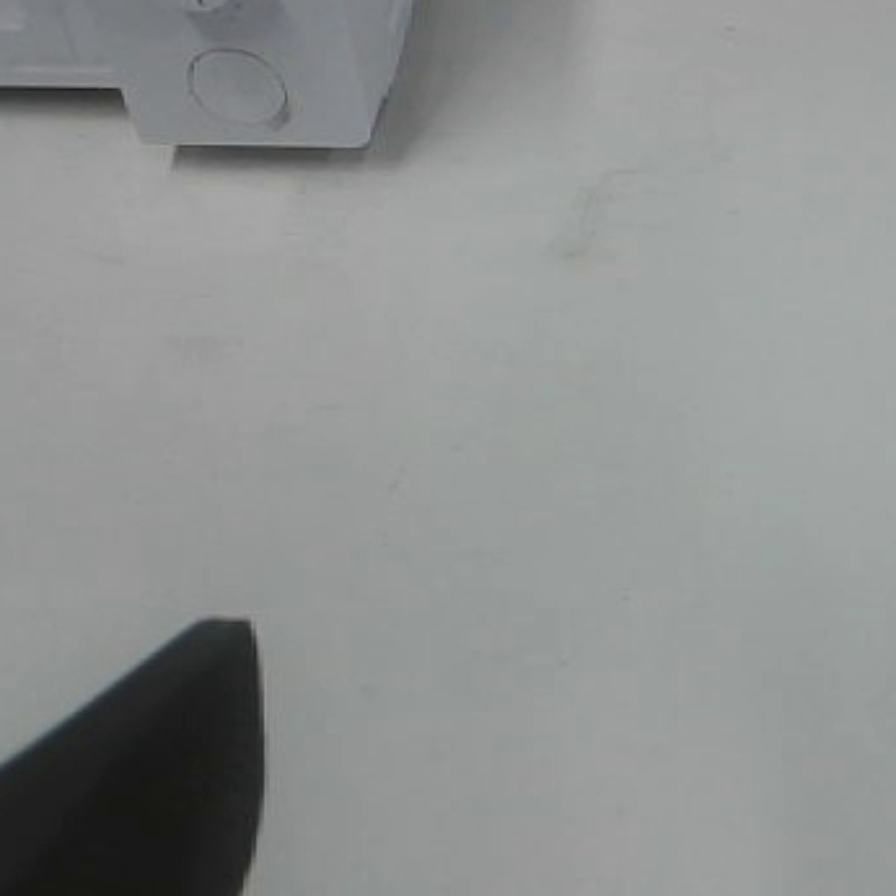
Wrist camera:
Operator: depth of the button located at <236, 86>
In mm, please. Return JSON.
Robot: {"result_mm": 495}
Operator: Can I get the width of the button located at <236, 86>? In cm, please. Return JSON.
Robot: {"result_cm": 3.6}
